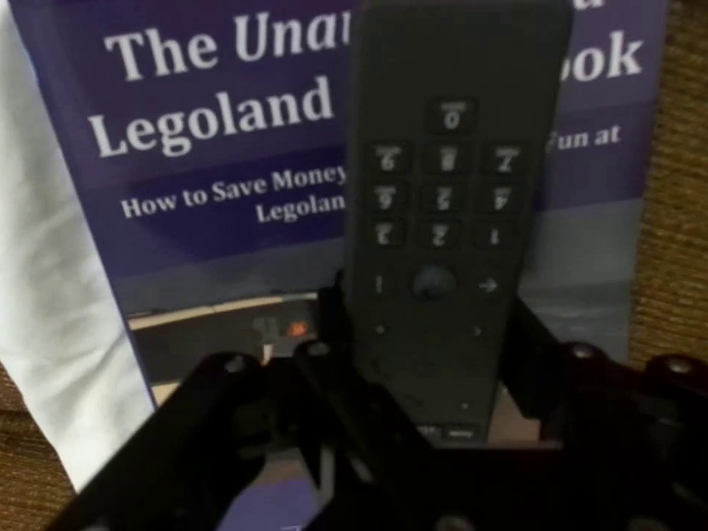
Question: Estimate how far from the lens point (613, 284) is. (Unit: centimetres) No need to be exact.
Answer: 17

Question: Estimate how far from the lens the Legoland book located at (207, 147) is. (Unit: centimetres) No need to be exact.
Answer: 14

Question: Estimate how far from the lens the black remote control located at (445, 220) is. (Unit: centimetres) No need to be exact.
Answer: 13

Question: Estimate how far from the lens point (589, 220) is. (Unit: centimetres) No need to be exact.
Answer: 16

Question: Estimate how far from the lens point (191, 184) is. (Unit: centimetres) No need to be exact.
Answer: 14

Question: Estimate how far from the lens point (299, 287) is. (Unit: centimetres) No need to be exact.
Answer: 16

